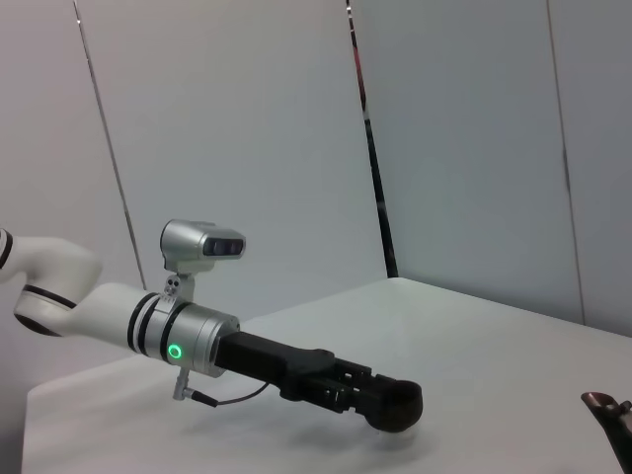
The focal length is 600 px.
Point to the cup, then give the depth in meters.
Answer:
(395, 405), 0.485 meters

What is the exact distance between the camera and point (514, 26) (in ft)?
2.24

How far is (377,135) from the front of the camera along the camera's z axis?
3.252 ft

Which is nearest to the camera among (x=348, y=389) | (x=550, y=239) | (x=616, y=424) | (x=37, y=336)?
(x=616, y=424)

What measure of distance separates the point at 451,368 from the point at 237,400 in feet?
0.76

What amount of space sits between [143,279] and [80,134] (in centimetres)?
21.7

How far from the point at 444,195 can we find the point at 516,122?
0.18 meters

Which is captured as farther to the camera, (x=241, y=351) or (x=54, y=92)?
(x=54, y=92)

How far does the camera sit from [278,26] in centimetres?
90.2

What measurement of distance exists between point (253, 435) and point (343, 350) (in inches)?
8.03

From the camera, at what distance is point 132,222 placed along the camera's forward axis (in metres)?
0.85

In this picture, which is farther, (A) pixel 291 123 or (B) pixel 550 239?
(A) pixel 291 123

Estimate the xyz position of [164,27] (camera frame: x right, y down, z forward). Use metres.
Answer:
(-0.218, -0.291, 0.831)

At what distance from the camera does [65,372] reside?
82.9 centimetres

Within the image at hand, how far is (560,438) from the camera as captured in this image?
0.48 m

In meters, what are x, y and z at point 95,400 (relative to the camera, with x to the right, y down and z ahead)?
(-0.271, 0.194, 0.720)

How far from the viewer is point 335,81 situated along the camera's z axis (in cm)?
95.5

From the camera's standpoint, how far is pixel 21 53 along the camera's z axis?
2.500ft
